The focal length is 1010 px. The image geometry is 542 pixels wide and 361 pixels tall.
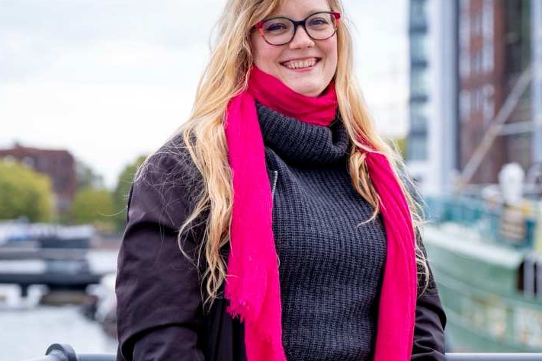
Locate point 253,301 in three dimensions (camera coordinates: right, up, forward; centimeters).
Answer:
(-3, -21, 172)

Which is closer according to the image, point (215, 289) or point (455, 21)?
point (215, 289)

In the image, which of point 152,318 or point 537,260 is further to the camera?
point 537,260

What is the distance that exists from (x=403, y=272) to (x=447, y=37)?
53.9 meters

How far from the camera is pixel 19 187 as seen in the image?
79.0 metres

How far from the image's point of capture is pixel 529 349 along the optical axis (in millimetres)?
17357

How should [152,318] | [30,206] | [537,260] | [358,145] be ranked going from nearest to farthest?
1. [152,318]
2. [358,145]
3. [537,260]
4. [30,206]

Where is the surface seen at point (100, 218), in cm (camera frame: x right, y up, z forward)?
(-45, -10, 269)

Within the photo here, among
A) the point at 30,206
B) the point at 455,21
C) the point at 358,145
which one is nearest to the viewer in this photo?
the point at 358,145

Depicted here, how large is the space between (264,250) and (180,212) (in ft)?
0.55

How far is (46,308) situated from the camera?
157ft

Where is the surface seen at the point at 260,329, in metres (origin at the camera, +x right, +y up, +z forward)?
(-0.02, -0.26, 1.74)

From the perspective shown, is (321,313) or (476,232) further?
(476,232)

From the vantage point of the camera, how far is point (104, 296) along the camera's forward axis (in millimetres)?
42061

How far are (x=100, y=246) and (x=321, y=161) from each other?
2229 inches

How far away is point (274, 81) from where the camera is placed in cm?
202

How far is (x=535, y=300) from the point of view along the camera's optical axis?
16.7 meters

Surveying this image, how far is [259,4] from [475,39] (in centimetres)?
5207

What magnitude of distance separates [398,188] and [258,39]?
0.42 metres

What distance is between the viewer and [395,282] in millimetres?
1944

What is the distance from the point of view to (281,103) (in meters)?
2.02

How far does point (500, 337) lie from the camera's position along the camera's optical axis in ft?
59.7

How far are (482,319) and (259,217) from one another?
17.7 m
